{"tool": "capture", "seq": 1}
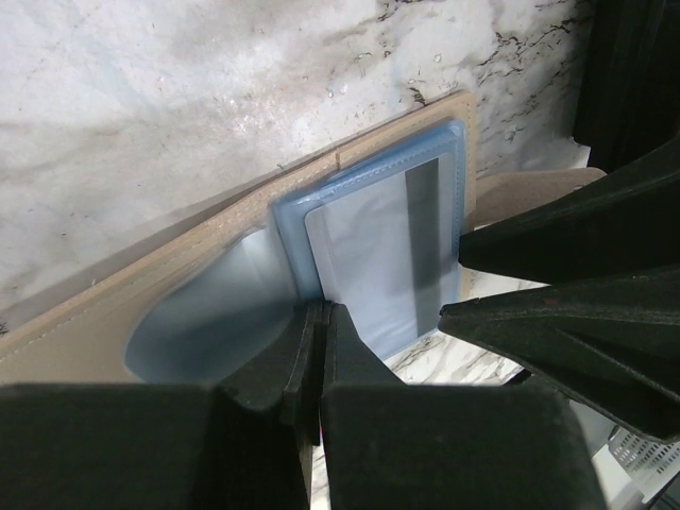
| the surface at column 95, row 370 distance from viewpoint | 11.3 centimeters |
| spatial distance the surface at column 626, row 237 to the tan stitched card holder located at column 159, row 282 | 15.0 centimeters |
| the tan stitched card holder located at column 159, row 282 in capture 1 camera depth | 11.2 centimeters |
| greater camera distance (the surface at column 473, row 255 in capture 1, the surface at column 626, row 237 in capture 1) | the surface at column 473, row 255 in capture 1 |
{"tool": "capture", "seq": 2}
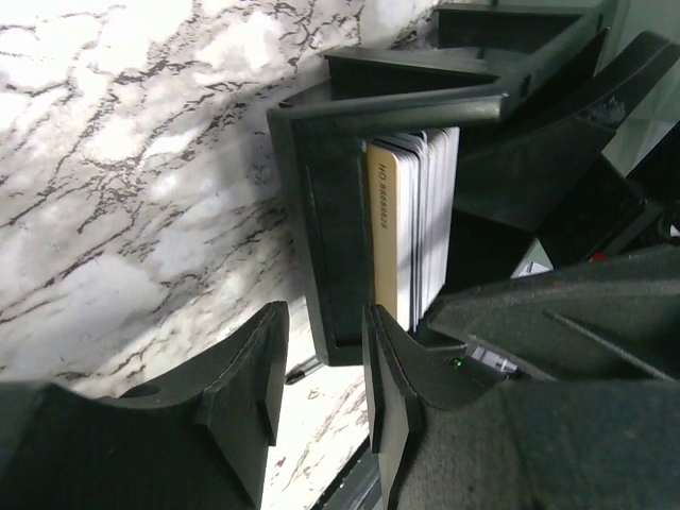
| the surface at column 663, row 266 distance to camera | 11.8 centimeters |
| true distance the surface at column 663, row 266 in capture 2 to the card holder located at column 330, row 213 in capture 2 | 10.0 centimeters |
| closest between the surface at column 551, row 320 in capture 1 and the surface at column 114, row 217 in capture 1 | the surface at column 114, row 217 in capture 1 |
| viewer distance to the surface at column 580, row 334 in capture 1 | 12.7 centimeters |
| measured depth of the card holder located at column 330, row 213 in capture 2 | 14.0 centimeters |
